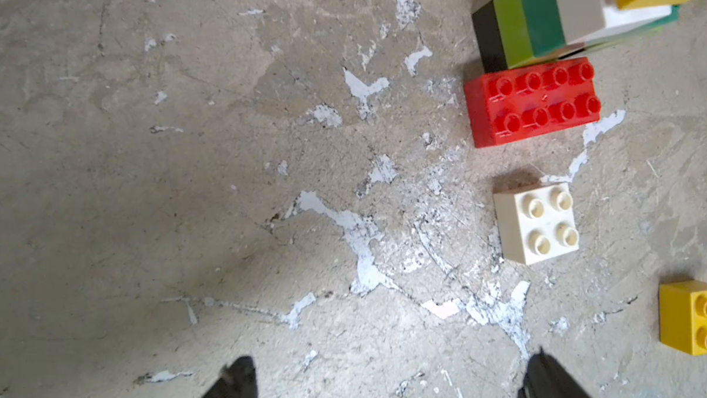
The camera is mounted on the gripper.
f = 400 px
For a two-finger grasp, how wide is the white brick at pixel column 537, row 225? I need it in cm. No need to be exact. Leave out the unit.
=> 4
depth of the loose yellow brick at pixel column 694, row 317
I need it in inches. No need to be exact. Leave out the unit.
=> 9
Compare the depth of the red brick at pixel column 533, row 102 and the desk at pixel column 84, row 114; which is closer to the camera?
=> desk
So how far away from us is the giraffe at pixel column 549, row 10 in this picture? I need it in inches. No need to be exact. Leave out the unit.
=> 6
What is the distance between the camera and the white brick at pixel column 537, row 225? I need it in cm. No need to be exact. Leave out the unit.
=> 19
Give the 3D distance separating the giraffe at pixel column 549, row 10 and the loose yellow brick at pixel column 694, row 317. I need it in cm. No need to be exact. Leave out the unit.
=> 18
